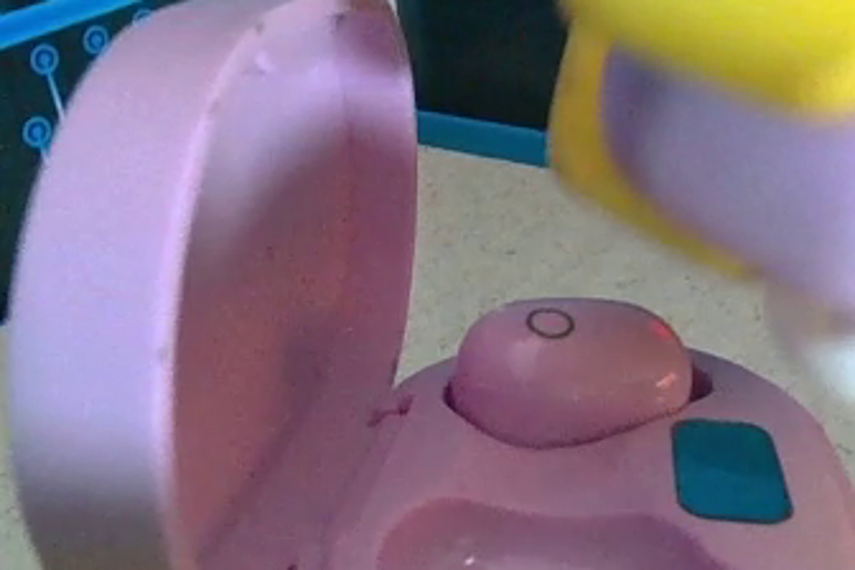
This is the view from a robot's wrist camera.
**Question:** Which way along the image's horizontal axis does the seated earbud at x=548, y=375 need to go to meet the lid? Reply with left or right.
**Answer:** left

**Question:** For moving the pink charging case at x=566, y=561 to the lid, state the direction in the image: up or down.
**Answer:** up

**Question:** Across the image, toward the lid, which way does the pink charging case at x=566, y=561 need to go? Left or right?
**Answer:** left

